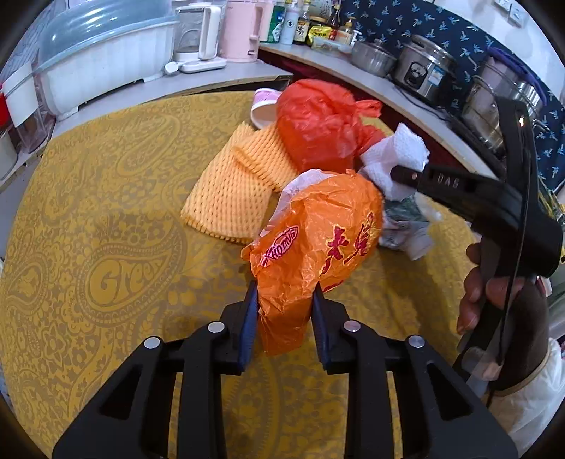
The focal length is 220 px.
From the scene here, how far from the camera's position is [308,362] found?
0.130m

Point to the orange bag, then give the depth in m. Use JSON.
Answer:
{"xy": [318, 244], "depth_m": 0.103}

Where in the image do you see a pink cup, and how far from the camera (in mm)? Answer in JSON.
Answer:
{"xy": [263, 109], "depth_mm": 235}

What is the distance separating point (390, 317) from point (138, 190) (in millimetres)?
262

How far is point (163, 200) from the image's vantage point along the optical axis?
0.587 feet

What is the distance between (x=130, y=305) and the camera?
124 millimetres

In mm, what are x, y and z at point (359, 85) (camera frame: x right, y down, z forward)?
(206, -390, 474)

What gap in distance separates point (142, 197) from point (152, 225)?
37mm

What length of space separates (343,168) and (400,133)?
83 millimetres

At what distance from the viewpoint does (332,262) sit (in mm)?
112

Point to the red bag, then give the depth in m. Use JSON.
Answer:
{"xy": [318, 124], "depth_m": 0.175}

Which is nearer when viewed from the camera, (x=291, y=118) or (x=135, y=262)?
(x=135, y=262)

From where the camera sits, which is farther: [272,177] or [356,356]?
[272,177]

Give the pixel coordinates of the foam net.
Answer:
(233,184)

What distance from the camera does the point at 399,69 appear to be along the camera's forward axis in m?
0.575

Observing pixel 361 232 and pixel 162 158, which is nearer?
pixel 361 232

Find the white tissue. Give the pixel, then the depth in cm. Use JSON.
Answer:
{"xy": [399, 155], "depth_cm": 18.9}

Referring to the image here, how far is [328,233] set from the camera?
10.6 cm

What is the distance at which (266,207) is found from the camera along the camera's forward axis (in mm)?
186

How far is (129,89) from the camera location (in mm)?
360

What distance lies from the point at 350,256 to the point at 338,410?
0.114 metres

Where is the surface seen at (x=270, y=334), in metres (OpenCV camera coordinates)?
(-0.007, 0.057, 0.107)

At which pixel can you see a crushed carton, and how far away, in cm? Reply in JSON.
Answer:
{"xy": [406, 226], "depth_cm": 17.5}
